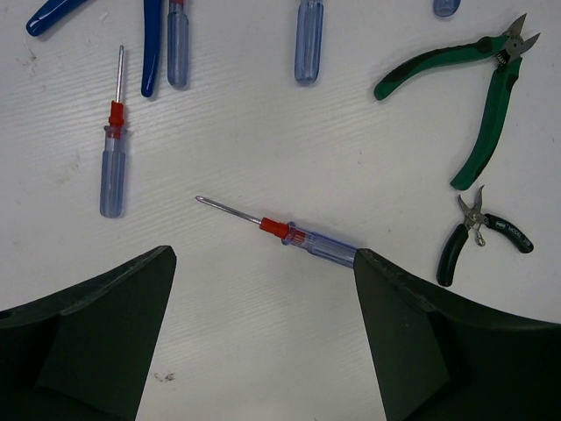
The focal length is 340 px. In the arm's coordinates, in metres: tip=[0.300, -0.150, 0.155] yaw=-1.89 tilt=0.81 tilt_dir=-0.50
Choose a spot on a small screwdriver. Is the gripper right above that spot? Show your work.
Small screwdriver: at (114, 153)
Spot straight below the gripper: (240, 220)
Error right in the picture ≈ -0.094 m
Error up in the picture ≈ 0.053 m
Picture right, in the arm's axes = (cos(yaw), sin(yaw)) = (cos(-1.89), sin(-1.89)) = (-0.314, -0.949)
Picture up, in the arm's axes = (-sin(yaw), cos(yaw)) = (0.949, -0.314)
Move = error right * picture right + error up * picture up = -0.094 * (-0.314, -0.949) + 0.053 * (0.949, -0.314) = (0.080, 0.073) m
Target = tip + move = (0.300, -0.150) + (0.080, 0.073) = (0.380, -0.077) m
Length of the move = sqrt(0.080^2 + 0.073^2) = 0.108 m
Lined up (within 0.02 m)? 0.108 >= 0.02, so no
